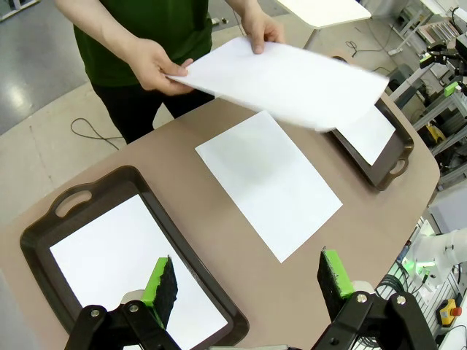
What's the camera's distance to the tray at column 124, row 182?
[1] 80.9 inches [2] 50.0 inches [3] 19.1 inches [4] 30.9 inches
3
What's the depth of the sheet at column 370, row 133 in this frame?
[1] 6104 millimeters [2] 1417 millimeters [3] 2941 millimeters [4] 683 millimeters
4
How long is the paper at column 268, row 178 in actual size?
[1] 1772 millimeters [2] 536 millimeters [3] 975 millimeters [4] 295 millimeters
4
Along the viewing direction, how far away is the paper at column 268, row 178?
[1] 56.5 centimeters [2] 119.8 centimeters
1
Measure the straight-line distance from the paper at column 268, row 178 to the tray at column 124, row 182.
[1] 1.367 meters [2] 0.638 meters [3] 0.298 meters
3
